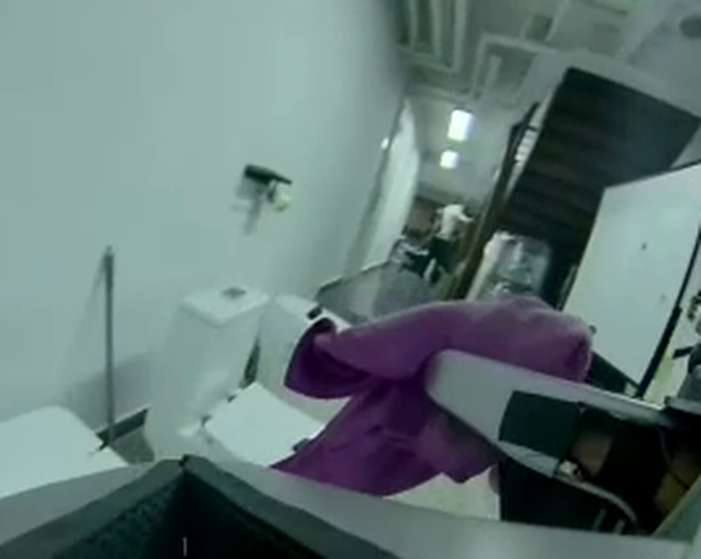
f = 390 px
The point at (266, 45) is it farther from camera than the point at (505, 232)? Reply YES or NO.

NO

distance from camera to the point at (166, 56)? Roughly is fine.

approximately 0.8 m

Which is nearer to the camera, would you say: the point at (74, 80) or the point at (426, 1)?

the point at (74, 80)

